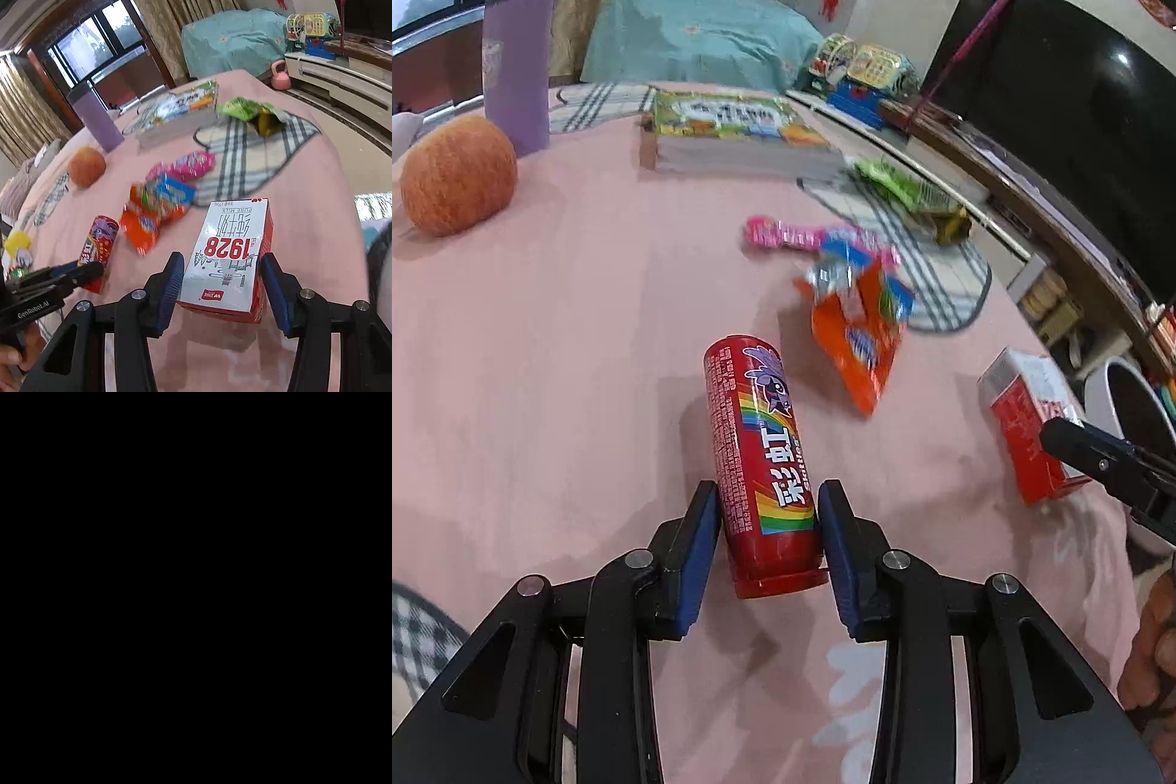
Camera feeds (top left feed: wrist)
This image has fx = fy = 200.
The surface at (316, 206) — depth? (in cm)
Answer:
About 14.5 centimetres.
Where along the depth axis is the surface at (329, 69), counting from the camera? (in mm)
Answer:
About 769 millimetres.
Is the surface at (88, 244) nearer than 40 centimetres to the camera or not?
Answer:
Yes.
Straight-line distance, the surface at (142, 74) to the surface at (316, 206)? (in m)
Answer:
About 3.845 metres.
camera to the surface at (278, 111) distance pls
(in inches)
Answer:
About 8.6 inches.
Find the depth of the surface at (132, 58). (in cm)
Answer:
About 284.0 centimetres.
